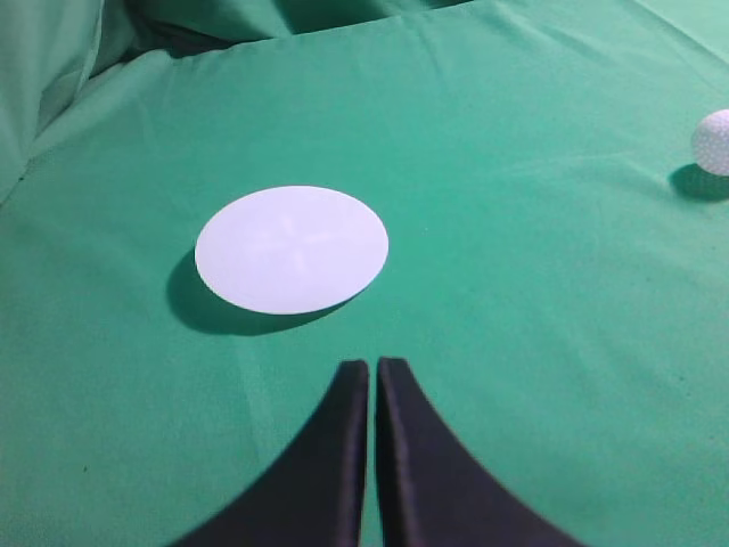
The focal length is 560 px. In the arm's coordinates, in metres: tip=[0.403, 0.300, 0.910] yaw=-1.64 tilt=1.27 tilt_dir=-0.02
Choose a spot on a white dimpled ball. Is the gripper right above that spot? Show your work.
White dimpled ball: at (710, 143)
Where the gripper would land: below the image
Error right in the image ≈ 0.191 m
Error up in the image ≈ 0.232 m
Image right, in the arm's axes = (cos(yaw), sin(yaw)) = (cos(-1.64), sin(-1.64)) = (-0.069, -0.998)
Image up, in the arm's axes = (-sin(yaw), cos(yaw)) = (0.998, -0.069)
Move = error right × image right + error up × image up = 0.191 × (-0.069, -0.998) + 0.232 × (0.998, -0.069) = (0.218, -0.207) m
Target = tip + move = (0.403, 0.300) + (0.218, -0.207) = (0.621, 0.093) m
Length of the move = √(0.218² + (-0.207)²) = 0.301 m
Lined up (within 0.02 m)? 0.301 ≥ 0.02, so no
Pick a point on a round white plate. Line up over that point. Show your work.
Round white plate: at (287, 250)
Where the gripper would land: below the image
Error right in the image ≈ -0.067 m
Error up in the image ≈ 0.197 m
Image right, in the arm's axes = (cos(yaw), sin(yaw)) = (cos(-1.64), sin(-1.64)) = (-0.069, -0.998)
Image up, in the arm's axes = (-sin(yaw), cos(yaw)) = (0.998, -0.069)
Move = error right × image right + error up × image up = -0.067 × (-0.069, -0.998) + 0.197 × (0.998, -0.069) = (0.201, 0.053) m
Target = tip + move = (0.403, 0.300) + (0.201, 0.053) = (0.604, 0.353) m
Length of the move = √(0.201² + 0.053²) = 0.208 m
Lined up already (within 0.02 m)? 0.208 ≥ 0.02, so no
